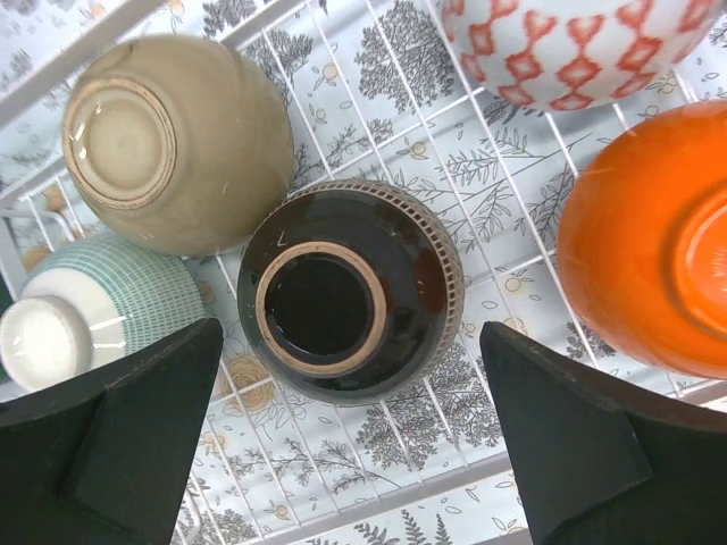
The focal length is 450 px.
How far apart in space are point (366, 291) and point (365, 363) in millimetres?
29

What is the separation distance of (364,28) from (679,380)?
26.9 centimetres

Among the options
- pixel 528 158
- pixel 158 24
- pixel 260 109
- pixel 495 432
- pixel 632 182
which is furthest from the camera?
pixel 158 24

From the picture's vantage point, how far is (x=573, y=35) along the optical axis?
15.9 cm

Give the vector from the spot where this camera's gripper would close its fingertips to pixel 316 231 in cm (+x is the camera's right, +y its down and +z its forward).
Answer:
(-1.4, -3.6, 2.8)

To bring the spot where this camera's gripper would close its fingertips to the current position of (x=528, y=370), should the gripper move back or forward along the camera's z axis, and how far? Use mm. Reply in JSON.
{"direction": "back", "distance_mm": 38}

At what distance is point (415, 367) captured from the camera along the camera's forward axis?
0.19 meters

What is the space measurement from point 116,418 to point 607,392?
0.10 metres

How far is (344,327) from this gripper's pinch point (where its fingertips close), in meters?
0.02

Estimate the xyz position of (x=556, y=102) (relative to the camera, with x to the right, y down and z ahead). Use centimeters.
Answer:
(8.8, -7.6, 19.2)

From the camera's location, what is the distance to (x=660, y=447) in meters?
0.06

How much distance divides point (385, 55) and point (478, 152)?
0.261ft

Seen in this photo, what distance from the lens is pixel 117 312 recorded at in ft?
0.73

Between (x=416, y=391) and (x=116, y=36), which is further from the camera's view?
(x=116, y=36)

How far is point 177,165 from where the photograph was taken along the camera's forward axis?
180 mm

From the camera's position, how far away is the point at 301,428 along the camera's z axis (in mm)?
299

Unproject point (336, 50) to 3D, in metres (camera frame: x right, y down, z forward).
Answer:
(-0.011, -0.136, 0.267)

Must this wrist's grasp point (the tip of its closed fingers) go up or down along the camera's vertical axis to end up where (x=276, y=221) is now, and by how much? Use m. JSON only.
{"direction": "up", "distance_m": 0.042}

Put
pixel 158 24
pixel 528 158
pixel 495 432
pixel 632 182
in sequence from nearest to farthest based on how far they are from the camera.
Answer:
pixel 632 182 → pixel 528 158 → pixel 495 432 → pixel 158 24

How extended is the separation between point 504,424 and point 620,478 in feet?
0.19

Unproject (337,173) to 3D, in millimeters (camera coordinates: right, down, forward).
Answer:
(-10, -64, 274)

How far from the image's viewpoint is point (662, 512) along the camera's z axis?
2.55 inches

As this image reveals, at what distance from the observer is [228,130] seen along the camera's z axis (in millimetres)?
183

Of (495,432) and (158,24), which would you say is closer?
(495,432)

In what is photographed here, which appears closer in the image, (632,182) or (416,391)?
(632,182)

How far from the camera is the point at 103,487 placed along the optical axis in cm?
8.2

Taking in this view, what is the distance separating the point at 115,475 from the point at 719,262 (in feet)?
0.60
